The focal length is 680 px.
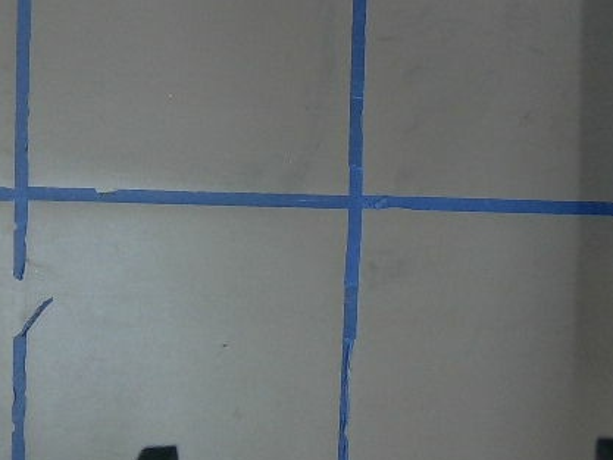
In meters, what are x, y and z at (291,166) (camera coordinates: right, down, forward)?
(-0.011, -0.047, 0.505)

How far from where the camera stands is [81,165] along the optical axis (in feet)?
1.670

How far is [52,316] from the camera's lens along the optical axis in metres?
0.519

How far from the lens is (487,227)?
1.653ft

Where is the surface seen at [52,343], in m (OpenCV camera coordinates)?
(-0.190, 0.084, 0.521)

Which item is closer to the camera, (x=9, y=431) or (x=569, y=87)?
(x=569, y=87)

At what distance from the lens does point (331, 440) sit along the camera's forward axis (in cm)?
52.1

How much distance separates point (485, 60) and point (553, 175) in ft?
0.323

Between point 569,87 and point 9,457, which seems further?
point 9,457

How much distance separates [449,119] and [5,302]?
0.356m

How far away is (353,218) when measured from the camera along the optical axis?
506mm

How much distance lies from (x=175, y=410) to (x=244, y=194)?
17.1 centimetres

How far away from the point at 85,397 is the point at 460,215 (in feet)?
1.024

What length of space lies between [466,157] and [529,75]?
0.076m

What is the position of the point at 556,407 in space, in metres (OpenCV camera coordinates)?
(0.189, 0.134, 0.514)

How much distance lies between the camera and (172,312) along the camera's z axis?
1.694 feet

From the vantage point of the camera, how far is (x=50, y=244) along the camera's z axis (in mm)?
515

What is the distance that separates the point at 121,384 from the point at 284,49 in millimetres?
278

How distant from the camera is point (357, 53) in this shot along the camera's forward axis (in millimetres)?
496

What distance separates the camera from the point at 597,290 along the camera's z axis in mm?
506
